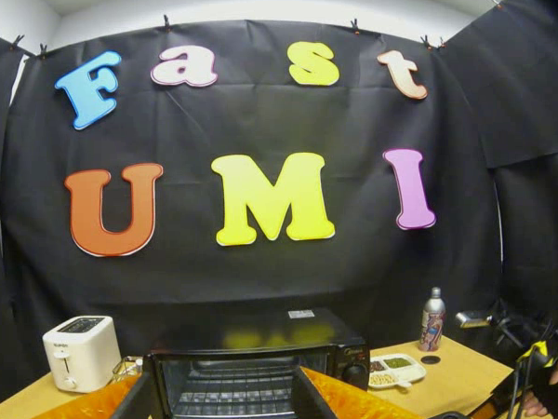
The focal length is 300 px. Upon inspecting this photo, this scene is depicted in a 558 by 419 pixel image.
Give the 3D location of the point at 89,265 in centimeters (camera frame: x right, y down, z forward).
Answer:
(-54.6, 17.4, 72.1)

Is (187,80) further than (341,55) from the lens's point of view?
No

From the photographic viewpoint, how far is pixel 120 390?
0.313ft

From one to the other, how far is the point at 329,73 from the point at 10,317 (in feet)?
4.671

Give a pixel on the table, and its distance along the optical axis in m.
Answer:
(454, 383), 0.454 m

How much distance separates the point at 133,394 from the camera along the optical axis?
9.5 centimetres

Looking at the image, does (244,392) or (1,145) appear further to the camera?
(1,145)

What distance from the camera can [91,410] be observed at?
72 millimetres

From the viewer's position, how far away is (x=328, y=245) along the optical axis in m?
0.867

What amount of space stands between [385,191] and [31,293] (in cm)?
119.3

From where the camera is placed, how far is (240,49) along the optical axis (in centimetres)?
94.0

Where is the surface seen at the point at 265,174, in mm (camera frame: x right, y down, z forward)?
(-38, -120, 892)

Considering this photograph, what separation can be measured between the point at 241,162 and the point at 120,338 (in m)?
0.707

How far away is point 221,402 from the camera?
0.395 metres

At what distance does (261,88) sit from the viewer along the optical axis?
3.054ft

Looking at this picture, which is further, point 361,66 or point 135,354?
point 361,66

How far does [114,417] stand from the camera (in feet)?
0.234

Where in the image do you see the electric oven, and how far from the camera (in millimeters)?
(256, 371), 519 millimeters

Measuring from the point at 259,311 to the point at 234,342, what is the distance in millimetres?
426
